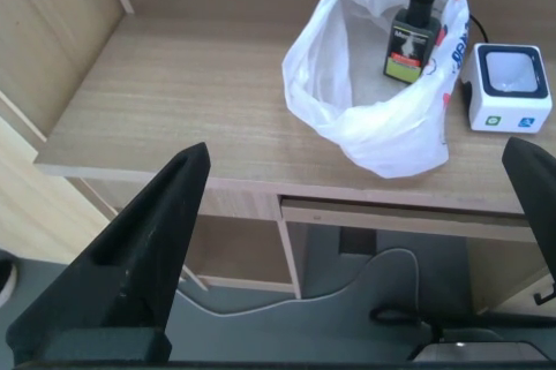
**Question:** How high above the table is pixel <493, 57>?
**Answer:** Its height is 64 mm.

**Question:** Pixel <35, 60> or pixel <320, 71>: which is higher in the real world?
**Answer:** It's pixel <35, 60>.

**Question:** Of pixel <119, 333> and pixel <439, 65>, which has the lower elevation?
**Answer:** It's pixel <439, 65>.

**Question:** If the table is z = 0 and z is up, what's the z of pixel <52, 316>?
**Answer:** It's 339 mm up.

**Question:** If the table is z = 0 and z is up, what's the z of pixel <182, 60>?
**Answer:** It's 0 mm up.

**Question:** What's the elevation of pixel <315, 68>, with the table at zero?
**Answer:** Its height is 38 mm.

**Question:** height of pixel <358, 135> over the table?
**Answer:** It's 80 mm up.

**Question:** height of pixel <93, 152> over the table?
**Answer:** Its height is 0 mm.

